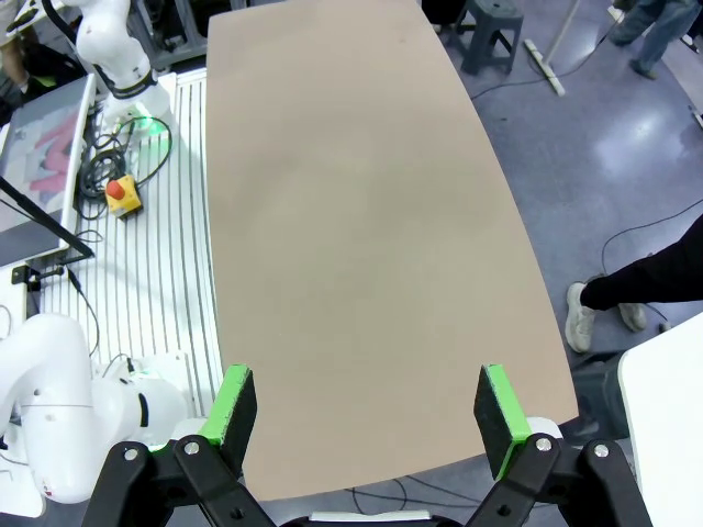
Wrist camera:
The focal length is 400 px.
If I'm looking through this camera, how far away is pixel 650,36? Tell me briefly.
From where the picture was taken, pixel 650,36 is about 1.875 m away.
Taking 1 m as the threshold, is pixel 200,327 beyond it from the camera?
No
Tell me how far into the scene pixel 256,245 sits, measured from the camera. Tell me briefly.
Pixel 256,245 lies at roughly 0.706 m from the camera.
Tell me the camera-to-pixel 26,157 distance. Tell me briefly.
Pixel 26,157 is at a depth of 0.855 m.
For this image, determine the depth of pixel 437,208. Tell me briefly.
Along the camera's viewing axis, pixel 437,208 is 0.742 m out.
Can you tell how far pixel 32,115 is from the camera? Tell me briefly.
Pixel 32,115 sits 0.907 m from the camera.
